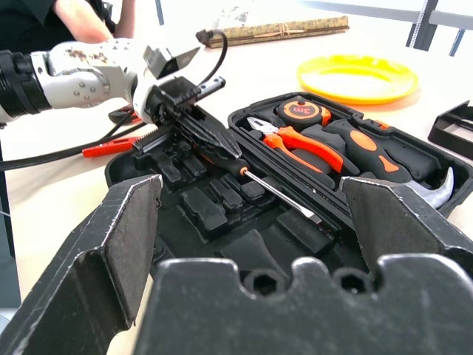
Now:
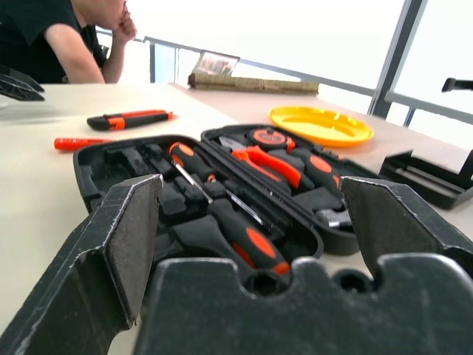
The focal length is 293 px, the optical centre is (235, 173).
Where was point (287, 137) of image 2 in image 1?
[321, 107]
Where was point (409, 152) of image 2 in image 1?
[465, 104]
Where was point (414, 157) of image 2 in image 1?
[471, 106]
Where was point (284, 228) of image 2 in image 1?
[332, 232]
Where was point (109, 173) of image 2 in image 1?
hidden
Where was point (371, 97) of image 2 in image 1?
[412, 23]
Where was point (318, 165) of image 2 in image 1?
[360, 142]
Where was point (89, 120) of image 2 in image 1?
[110, 115]
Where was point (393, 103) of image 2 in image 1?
[439, 25]
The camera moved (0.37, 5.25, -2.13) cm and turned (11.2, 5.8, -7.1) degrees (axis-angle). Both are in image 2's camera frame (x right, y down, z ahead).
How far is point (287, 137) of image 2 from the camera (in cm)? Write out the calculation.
In image 1: (321, 107)
Lens distortion: small
Without the rotation = (321, 107) rotated by (-11.2, -5.8, 7.1) degrees = (292, 175)
Shift in y = 175 − 137 = 38 px
Pixels from centre = 175 − 173 = 2 px
Depth = (focal length × move down − pixels from centre × move ahead) ÷ shift = (293 × 5.25 − 2 × (-2.13)) ÷ 38 = (1538.25 − (-4.26)) ÷ 38 = 1542.51 ÷ 38 = 40.6 cm
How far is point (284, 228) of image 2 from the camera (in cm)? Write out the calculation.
In image 1: (332, 232)
Lens distortion: small
Without the rotation = (332, 232) rotated by (-11.2, -5.8, 7.1) degrees = (293, 303)
Shift in y = 303 − 228 = 75 px
Pixels from centre = 303 − 173 = 130 px
Depth = (focal length × move down − pixels from centre × move ahead) ÷ shift = (293 × 5.25 − 130 × (-2.13)) ÷ 75 = (1538.25 − (-276.9)) ÷ 75 = 1815.15 ÷ 75 = 24.2 cm
